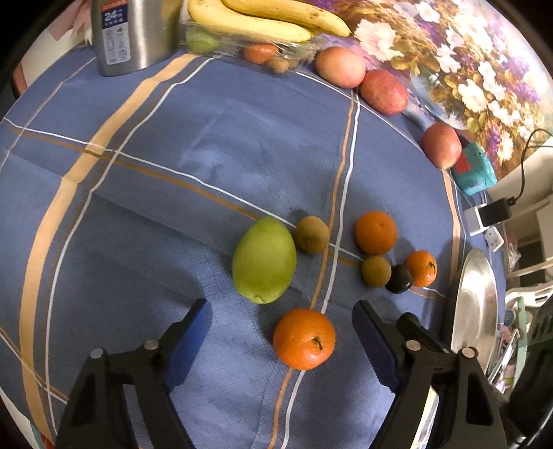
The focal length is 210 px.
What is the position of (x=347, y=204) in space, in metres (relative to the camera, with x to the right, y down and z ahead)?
(0.061, -0.033, 0.179)

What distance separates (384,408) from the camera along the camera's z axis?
0.465 feet

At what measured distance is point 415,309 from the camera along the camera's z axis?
0.18 meters

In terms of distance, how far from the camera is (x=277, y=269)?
11.3 cm

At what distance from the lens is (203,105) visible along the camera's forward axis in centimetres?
16.0

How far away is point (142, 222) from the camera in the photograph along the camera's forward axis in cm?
12.4

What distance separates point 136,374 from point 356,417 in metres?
0.18

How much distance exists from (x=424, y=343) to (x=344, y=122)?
0.24m

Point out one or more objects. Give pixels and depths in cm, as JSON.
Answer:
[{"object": "green mango", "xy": [264, 259], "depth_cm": 11.1}, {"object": "dark plum", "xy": [399, 279], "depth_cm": 16.3}, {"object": "orange", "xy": [304, 338], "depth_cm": 11.0}]

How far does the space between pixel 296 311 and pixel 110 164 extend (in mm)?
181

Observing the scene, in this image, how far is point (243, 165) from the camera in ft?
0.52

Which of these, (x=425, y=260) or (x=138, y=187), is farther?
(x=425, y=260)

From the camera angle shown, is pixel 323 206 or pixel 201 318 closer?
pixel 201 318

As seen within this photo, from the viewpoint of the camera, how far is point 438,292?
19.6 centimetres

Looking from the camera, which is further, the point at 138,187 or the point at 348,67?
the point at 348,67

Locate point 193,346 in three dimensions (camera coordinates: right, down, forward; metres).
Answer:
(-0.040, 0.048, 0.083)

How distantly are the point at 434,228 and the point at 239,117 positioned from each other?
0.845 feet

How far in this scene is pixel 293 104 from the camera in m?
0.19
